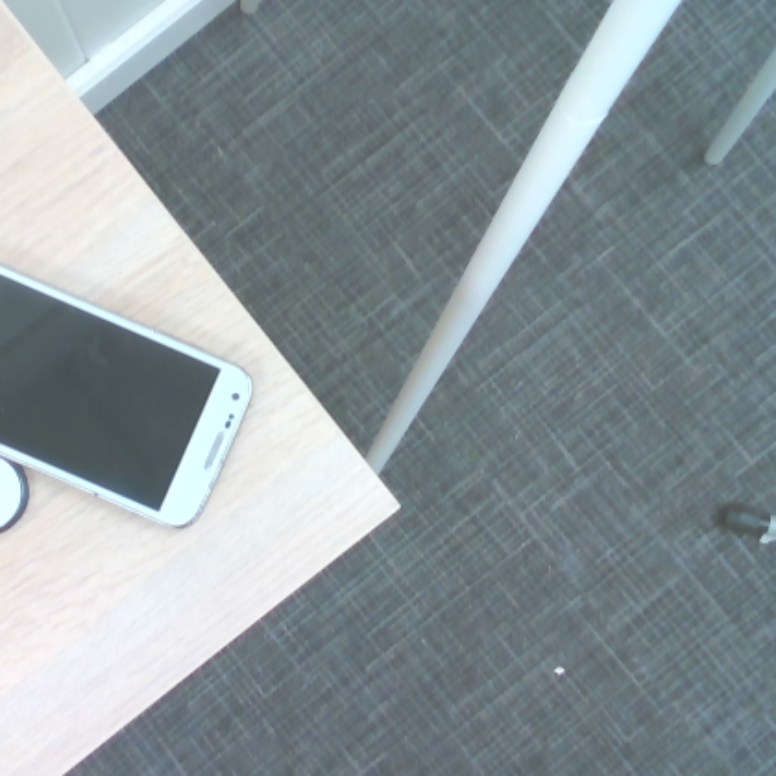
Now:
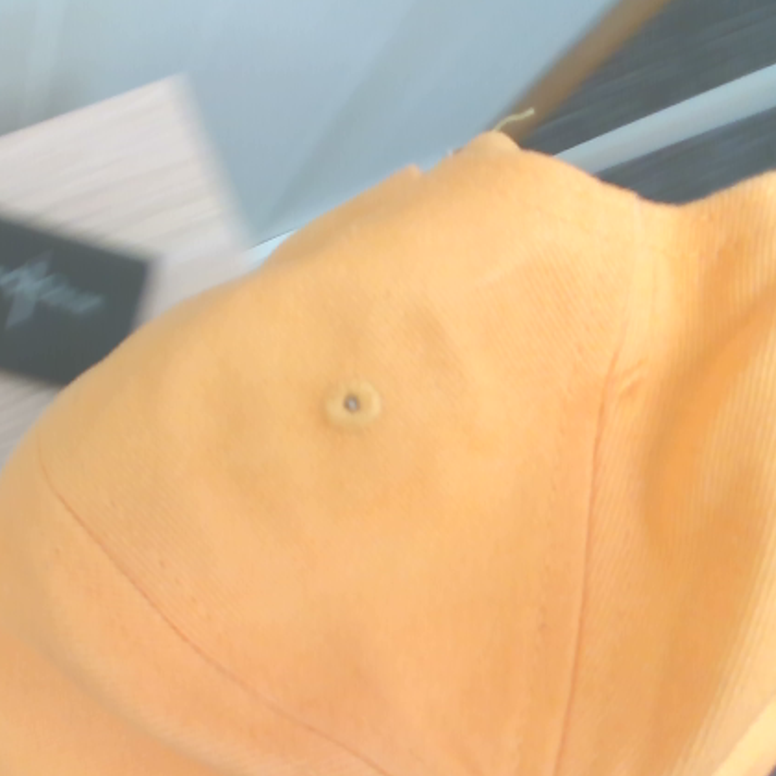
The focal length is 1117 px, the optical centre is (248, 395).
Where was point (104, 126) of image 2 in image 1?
out of view
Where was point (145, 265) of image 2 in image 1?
out of view
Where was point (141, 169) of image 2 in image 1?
out of view
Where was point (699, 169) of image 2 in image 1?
out of view
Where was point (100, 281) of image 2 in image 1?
out of view
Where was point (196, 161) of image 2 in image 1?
out of view
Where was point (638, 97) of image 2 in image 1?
out of view
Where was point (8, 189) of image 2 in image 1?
out of view
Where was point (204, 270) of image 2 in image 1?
out of view
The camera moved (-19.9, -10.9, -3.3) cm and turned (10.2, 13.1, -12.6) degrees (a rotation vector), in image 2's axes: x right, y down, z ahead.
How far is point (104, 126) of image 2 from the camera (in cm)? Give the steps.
Same point in image 1: out of view, so can't triangulate
Depth by eye ≈ 46.6 cm
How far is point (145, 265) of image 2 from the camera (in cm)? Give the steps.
Same point in image 1: out of view, so can't triangulate
Depth by eye ≈ 45.3 cm
